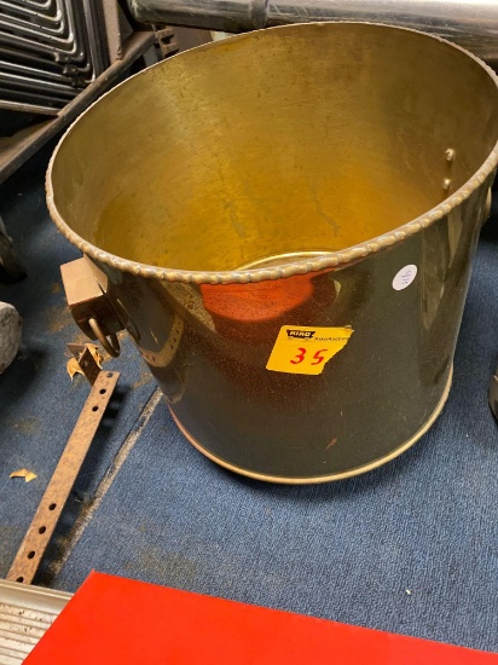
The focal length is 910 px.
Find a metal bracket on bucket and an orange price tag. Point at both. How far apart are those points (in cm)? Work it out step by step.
Metal bracket on bucket: at (91, 305), depth ≈ 63.2 cm
Orange price tag: at (306, 348), depth ≈ 58.2 cm
Difference across the image ≈ 14.9 cm
Depth difference = 63.2 - 58.2 = 5.0 cm
Distance = sqrt(difference across the image^2 + depth difference^2) = sqrt(14.9^2 + 5.0^2) = 15.7 cm
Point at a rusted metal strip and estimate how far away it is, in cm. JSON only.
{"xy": [63, 480], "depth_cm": 77.1}
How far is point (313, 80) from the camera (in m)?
0.761
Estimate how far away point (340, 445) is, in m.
0.671
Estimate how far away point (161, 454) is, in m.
0.794
